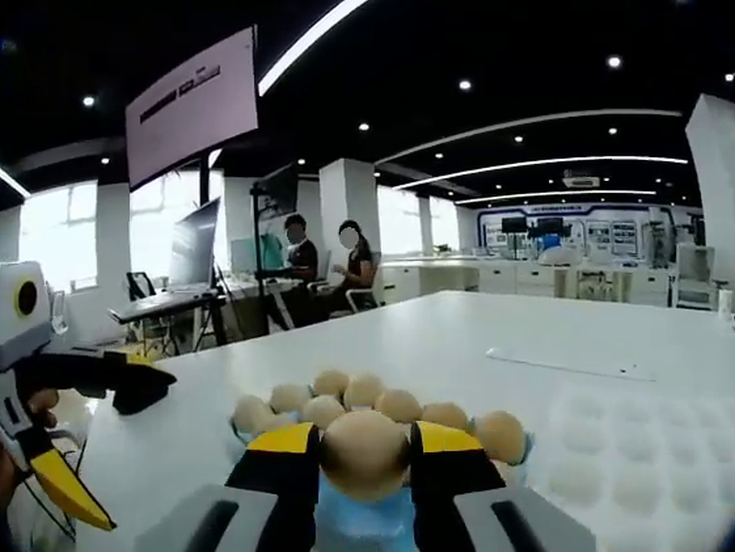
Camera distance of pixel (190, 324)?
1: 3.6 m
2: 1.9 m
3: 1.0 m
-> 2
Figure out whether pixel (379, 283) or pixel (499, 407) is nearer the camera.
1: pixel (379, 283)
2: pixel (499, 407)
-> 2
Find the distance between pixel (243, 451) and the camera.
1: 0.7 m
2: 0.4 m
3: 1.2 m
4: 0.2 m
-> 4
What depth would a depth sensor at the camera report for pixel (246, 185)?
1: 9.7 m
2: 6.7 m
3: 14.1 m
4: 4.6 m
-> 4
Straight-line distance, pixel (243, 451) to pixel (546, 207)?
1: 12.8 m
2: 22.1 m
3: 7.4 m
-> 3
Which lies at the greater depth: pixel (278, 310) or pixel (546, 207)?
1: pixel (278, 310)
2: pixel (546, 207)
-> 2
